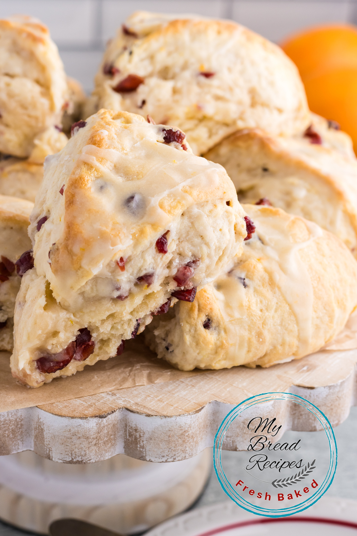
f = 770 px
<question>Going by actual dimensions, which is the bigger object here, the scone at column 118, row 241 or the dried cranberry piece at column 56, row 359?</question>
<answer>the scone</answer>
